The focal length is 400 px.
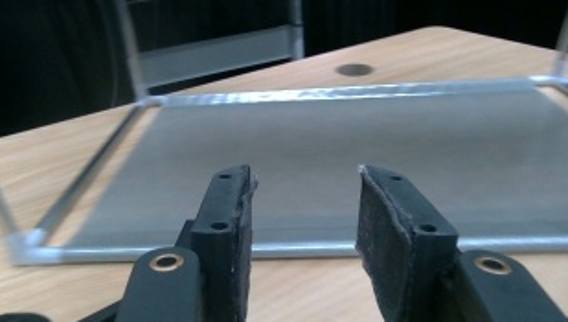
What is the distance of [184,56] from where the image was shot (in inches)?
66.79

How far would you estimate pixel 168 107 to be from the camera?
47.1 centimetres

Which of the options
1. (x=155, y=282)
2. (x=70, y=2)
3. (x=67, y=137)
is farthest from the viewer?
(x=70, y=2)

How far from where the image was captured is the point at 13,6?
1236mm

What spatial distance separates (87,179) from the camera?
0.341 meters

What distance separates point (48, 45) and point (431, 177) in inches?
53.97

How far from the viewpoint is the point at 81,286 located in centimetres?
23.9

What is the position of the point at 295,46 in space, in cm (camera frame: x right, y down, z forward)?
(4.8, -51.9, 184.4)

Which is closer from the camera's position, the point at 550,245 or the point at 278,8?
the point at 550,245

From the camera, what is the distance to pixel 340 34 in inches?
92.45

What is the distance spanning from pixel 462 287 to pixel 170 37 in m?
1.835

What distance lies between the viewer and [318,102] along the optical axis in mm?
457

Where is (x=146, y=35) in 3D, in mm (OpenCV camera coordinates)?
(-586, -529, 1683)

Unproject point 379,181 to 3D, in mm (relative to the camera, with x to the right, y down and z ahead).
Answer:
(23, 5, 97)

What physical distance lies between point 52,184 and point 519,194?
1.238ft

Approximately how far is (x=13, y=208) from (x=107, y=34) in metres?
1.513

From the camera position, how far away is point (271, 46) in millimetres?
1859

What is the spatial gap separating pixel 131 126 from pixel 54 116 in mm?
1226

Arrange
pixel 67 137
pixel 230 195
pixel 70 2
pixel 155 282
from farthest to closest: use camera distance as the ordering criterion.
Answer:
pixel 70 2
pixel 67 137
pixel 230 195
pixel 155 282

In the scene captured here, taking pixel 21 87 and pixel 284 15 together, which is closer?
pixel 21 87

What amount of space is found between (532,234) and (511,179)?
0.063 m

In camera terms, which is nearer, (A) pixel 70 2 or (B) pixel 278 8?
(A) pixel 70 2

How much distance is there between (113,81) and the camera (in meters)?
1.712
